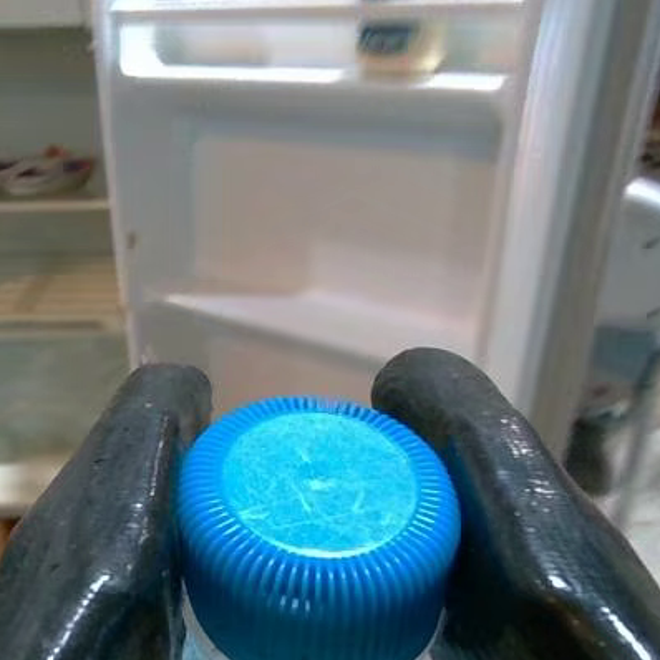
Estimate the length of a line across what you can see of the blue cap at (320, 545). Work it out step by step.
Real span: about 2.7 cm
Edges: (181, 545), (456, 545)
Span in the image = 456 - 181 = 275 px
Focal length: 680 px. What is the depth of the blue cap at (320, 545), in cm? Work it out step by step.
Depth = focal length * real span / span in the image = 680 * 2.7 / 275 = 6.7 cm
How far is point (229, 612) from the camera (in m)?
0.07
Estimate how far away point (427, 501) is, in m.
0.07
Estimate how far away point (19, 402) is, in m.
0.96
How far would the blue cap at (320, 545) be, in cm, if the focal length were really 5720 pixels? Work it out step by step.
Depth = focal length * real span / span in the image = 5720 * 2.7 / 275 = 56.2 cm
